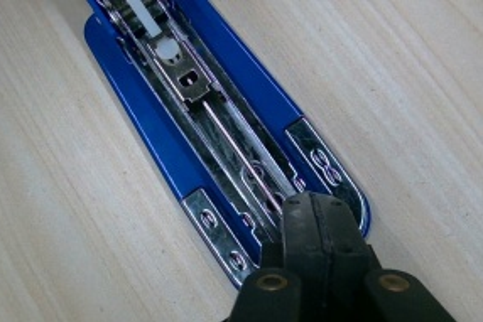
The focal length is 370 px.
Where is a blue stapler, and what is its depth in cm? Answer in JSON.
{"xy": [242, 154], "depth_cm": 13.0}
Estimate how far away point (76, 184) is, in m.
0.146
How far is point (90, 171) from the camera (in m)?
0.147
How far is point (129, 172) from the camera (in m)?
0.146
